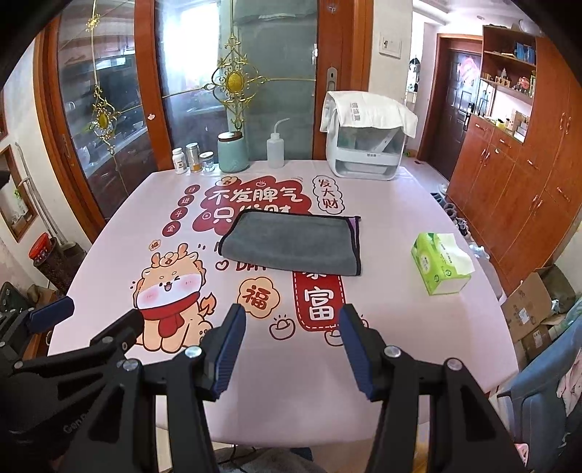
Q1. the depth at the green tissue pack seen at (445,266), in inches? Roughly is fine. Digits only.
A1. 15

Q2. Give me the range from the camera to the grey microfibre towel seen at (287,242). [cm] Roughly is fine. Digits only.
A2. 50

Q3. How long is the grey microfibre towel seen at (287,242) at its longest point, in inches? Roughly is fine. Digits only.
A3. 12

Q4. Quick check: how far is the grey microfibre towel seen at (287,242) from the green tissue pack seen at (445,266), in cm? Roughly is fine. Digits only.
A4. 35

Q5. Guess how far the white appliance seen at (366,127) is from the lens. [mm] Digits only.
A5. 562

